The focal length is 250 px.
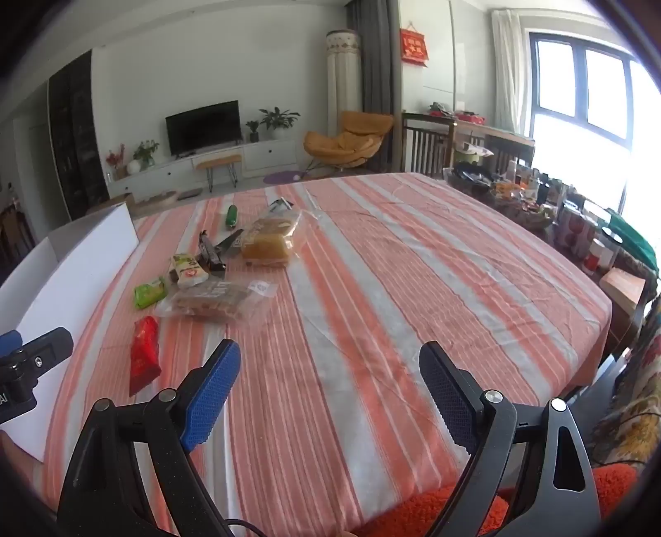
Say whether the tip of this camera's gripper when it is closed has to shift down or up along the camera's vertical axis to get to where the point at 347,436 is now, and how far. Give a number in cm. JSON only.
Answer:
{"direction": "down", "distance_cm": 8.7}

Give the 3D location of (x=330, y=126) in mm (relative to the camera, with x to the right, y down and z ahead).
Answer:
(43, -1646, 2522)

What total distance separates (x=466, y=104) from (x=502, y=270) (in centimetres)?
297.0

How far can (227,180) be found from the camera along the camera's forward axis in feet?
8.176

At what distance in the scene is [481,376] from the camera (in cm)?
19.3

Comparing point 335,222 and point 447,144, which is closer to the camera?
point 335,222

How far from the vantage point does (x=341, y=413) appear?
18.1cm

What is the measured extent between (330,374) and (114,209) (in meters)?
0.491

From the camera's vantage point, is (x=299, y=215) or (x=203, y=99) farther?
(x=203, y=99)

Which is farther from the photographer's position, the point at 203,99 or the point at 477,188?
the point at 203,99

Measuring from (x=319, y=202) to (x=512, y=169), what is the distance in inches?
34.93

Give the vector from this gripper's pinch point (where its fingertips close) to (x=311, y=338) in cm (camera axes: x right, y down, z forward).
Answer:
(-1.6, 2.8, 11.7)

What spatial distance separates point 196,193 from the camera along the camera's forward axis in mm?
2348

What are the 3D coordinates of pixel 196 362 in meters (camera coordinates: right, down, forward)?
(-0.129, 0.089, 0.219)

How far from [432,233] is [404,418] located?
1.082 feet

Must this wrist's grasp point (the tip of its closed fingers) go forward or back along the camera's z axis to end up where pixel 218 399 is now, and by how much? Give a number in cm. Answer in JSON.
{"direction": "back", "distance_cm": 4.4}

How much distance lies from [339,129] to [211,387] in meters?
2.899

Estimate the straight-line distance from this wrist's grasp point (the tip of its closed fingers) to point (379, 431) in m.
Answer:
0.099

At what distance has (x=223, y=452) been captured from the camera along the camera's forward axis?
0.149 meters

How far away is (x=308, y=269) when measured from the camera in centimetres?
34.2

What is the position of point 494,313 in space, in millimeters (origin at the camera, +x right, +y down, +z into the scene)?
(200, 48, 255)

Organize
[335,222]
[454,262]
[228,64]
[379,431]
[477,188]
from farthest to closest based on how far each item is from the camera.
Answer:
1. [228,64]
2. [477,188]
3. [335,222]
4. [454,262]
5. [379,431]

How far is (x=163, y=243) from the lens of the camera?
429 millimetres

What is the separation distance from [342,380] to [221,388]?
0.137 m

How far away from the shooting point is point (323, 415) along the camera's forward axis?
180 mm

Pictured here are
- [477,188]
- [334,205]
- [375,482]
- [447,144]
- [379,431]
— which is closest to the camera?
[375,482]

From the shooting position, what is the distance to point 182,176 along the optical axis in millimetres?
2318
